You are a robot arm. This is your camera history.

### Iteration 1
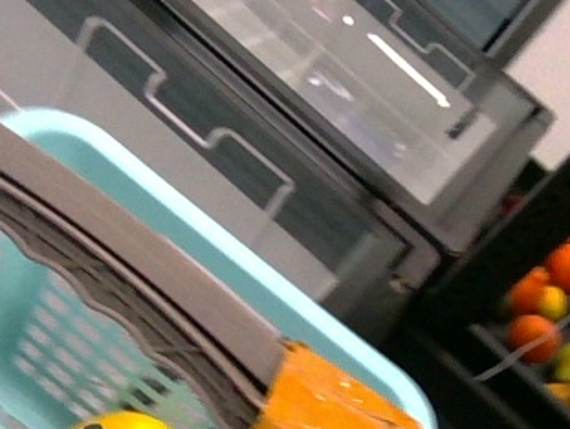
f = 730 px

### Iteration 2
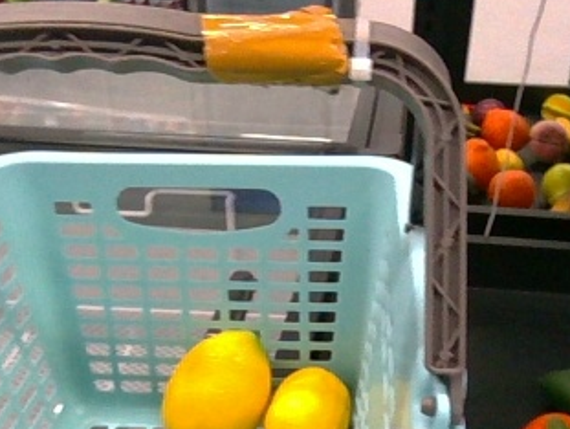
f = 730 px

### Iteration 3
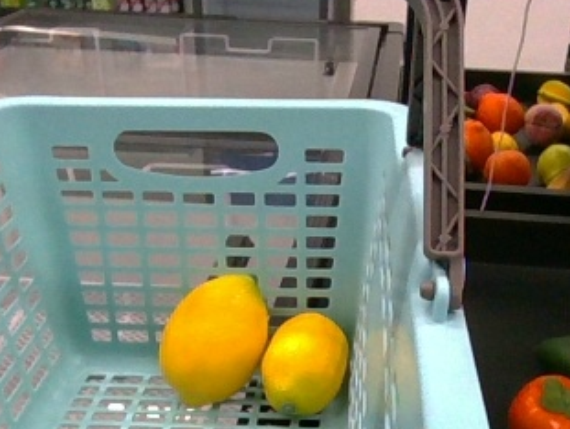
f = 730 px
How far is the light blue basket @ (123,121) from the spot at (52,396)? ~0.189 meters.
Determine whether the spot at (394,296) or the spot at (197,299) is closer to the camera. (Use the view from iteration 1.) The spot at (197,299).
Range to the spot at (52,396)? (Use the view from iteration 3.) ~0.495 meters.
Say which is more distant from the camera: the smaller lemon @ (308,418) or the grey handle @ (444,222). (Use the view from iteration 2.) The smaller lemon.
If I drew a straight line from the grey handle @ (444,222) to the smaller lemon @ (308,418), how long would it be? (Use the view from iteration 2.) ~0.242 meters.
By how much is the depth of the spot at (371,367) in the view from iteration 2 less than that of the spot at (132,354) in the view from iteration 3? 0.106 meters.
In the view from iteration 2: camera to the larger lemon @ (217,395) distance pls ~0.454 meters.
